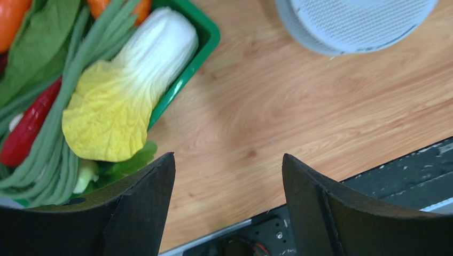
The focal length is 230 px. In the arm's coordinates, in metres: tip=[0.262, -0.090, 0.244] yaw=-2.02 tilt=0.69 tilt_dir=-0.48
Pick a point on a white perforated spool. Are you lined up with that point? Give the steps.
White perforated spool: at (337, 26)
Spot straight below the gripper: (225, 112)
Error right in the picture ≈ 0.139 m
Error up in the picture ≈ 0.118 m
Picture right, in the arm's axes = (cos(yaw), sin(yaw)) = (cos(-2.02), sin(-2.02)) = (-0.434, -0.901)
Picture up, in the arm's axes = (-sin(yaw), cos(yaw)) = (0.901, -0.434)
Move = error right × picture right + error up × picture up = 0.139 × (-0.434, -0.901) + 0.118 × (0.901, -0.434) = (0.046, -0.176) m
Goal = tip + move = (0.262, -0.090) + (0.046, -0.176) = (0.308, -0.266) m
Length of the move = √(0.046² + (-0.176)²) = 0.182 m
Lined up (within 0.02 m)? 0.182 ≥ 0.02, so no
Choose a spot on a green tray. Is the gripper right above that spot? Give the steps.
Green tray: at (208, 32)
Spot straight below the gripper: (225, 112)
Error right in the picture ≈ -0.022 m
Error up in the picture ≈ 0.109 m
Picture right, in the arm's axes = (cos(yaw), sin(yaw)) = (cos(-2.02), sin(-2.02)) = (-0.434, -0.901)
Picture up, in the arm's axes = (-sin(yaw), cos(yaw)) = (0.901, -0.434)
Move = error right × picture right + error up × picture up = -0.022 × (-0.434, -0.901) + 0.109 × (0.901, -0.434) = (0.108, -0.027) m
Goal = tip + move = (0.262, -0.090) + (0.108, -0.027) = (0.370, -0.117) m
Length of the move = √(0.108² + (-0.027)²) = 0.111 m
Lined up (within 0.02 m)? 0.111 ≥ 0.02, so no
